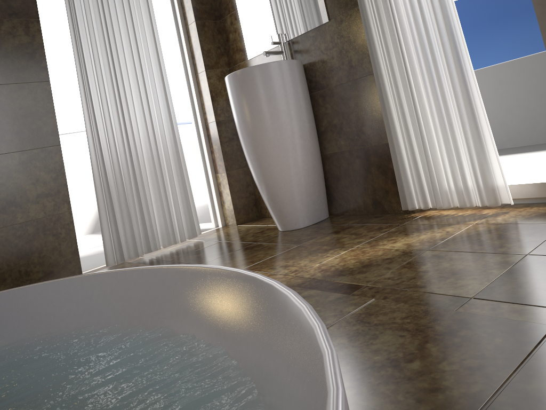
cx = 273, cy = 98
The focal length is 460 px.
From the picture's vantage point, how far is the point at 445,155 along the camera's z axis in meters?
2.07

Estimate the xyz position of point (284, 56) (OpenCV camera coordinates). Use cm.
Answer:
(7, -26, 278)

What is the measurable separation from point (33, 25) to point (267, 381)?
7.87ft

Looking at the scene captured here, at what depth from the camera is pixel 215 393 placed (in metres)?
0.77

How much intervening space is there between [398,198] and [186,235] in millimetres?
1305

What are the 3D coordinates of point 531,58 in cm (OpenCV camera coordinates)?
(234, -36, 416)

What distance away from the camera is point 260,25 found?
2.98m

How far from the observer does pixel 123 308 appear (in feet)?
4.08

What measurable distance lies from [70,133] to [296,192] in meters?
3.38

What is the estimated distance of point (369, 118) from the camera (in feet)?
7.86

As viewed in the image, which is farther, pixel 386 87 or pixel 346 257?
pixel 386 87

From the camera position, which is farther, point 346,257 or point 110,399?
point 346,257

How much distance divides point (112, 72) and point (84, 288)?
63.7 inches

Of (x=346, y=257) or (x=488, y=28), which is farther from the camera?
(x=488, y=28)

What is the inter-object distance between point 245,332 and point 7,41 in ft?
7.22

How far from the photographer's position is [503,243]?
149 centimetres

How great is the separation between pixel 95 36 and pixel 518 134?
3776 mm

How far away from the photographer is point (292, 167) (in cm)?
243

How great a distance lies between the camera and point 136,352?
1.01 m

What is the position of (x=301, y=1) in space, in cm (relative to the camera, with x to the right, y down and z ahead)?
(17, -57, 268)

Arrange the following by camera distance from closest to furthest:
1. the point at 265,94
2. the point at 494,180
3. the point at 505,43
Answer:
the point at 494,180 < the point at 265,94 < the point at 505,43

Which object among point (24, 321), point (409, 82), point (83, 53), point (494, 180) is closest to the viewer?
point (24, 321)

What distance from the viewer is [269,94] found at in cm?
243
